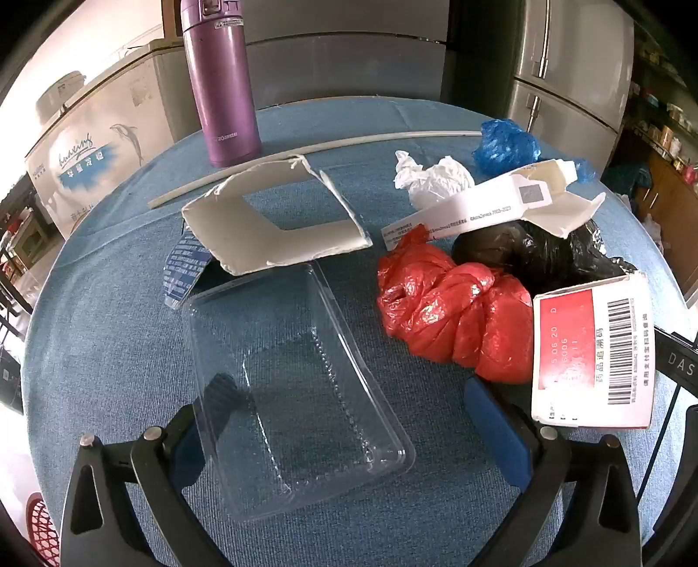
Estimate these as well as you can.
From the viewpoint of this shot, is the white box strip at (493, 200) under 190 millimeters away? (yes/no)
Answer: Yes.
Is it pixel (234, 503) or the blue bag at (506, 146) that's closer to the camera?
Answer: Pixel (234, 503).
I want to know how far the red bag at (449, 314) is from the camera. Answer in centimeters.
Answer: 11.0 centimeters.
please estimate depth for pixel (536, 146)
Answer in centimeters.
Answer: 20.8 centimeters.
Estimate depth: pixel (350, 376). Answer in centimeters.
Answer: 13.1 centimeters.
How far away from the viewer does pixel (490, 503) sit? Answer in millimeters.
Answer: 88 millimeters.
